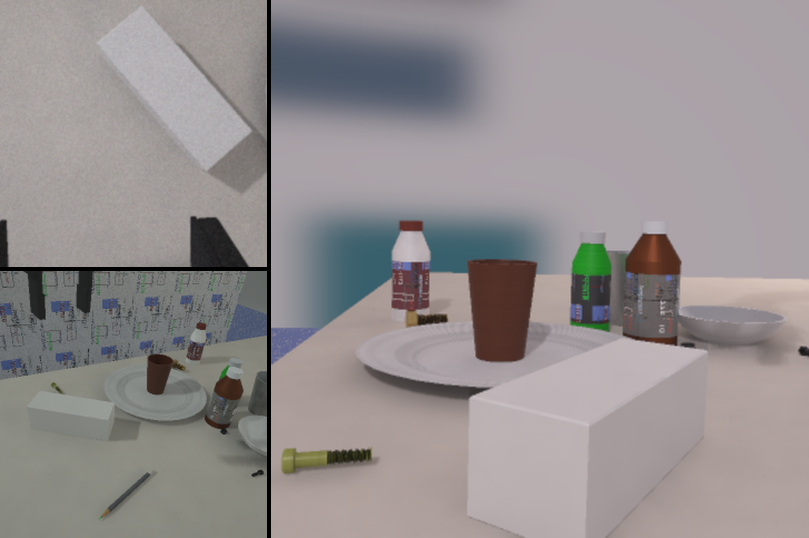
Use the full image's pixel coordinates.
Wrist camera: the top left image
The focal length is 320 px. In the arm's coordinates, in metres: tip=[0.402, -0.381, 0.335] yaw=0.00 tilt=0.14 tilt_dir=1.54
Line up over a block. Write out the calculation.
Block: pixel (172, 89)
Spot straight below the gripper: (122, 163)
Gap right in the picture ≈ 0.051 m
Gap up in the picture ≈ 0.075 m
Picture right, in the arm's axes = (cos(yaw), sin(yaw)) = (cos(0.00), sin(0.00)) = (1.000, 0.000)
Picture up, in the arm's axes = (-sin(yaw), cos(yaw)) = (0.000, 1.000)
Move = gap right × picture right + gap up × picture up = 0.051 × (1.000, 0.000) + 0.075 × (0.000, 1.000) = (0.051, 0.075) m
New position = tip + move = (0.402, -0.381) + (0.051, 0.075) = (0.453, -0.306) m
Distance to move = √(0.051² + 0.075²) = 0.091 m
Lined up to begin with (within 0.02 m)? 0.091 ≥ 0.02, so no
